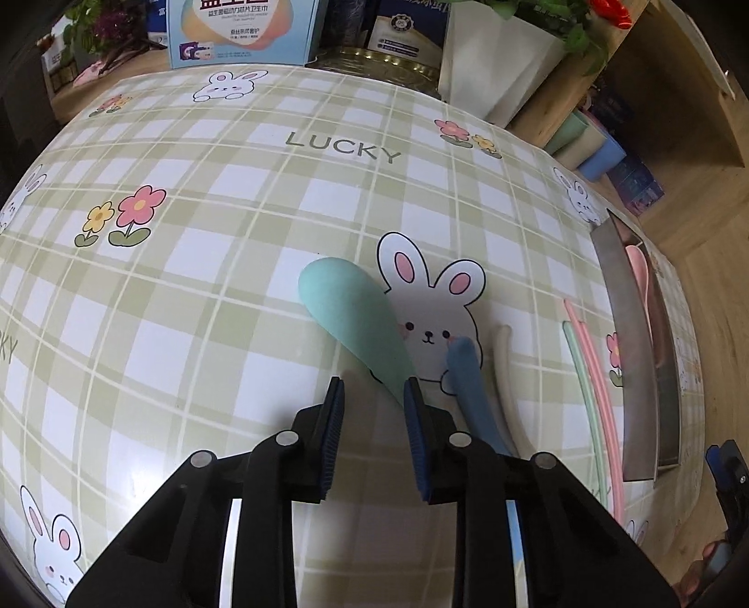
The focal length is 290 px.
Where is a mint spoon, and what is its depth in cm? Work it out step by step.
Pixel: (356, 318)
Edge pixels: (308, 264), (414, 369)
Apparent size = √((414 − 308)² + (369 − 264)²) = 149 px
Real size ≈ 7.7 cm
Distance = focal length × real size ÷ apparent size = 290 × 7.7 ÷ 149 = 15.0 cm
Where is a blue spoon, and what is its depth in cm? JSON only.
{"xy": [468, 384], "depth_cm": 14.3}
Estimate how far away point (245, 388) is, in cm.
12.1
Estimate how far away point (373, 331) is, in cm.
13.9
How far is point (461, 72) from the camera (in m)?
0.270
